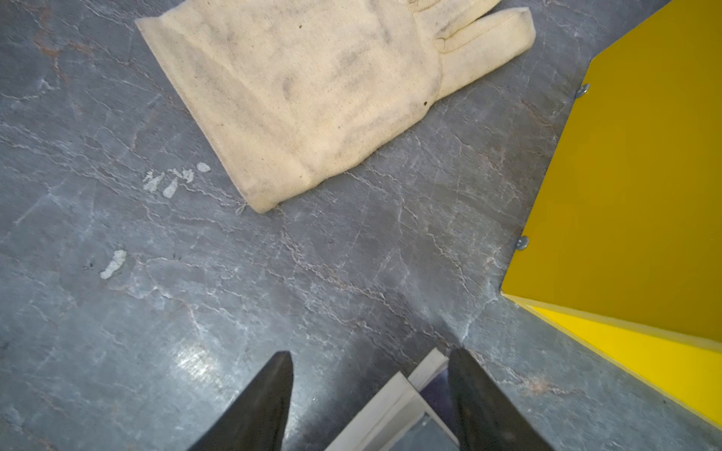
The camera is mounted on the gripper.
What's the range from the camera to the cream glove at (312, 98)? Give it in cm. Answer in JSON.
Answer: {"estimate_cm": 16.2}
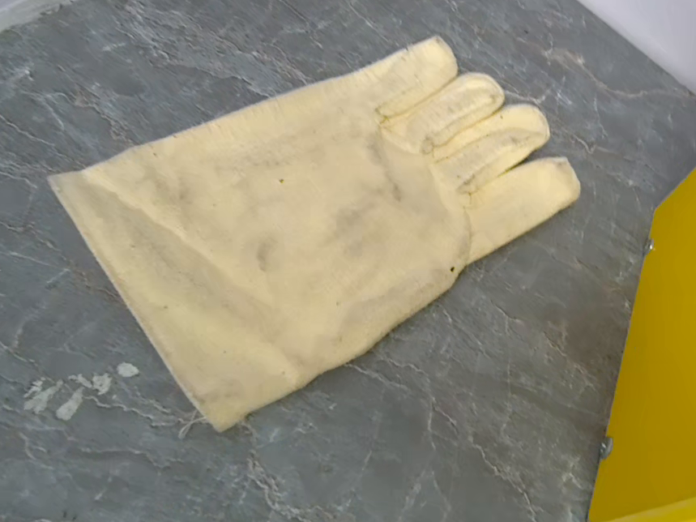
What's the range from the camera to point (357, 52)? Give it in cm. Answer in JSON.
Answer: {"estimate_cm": 35.2}
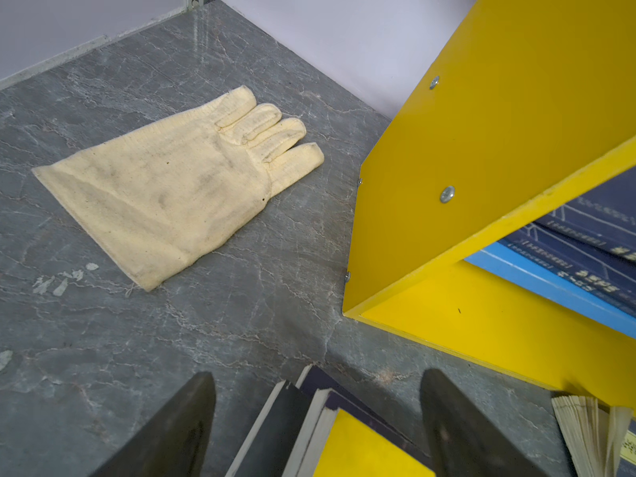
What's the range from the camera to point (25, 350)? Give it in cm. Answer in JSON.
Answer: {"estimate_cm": 16.4}
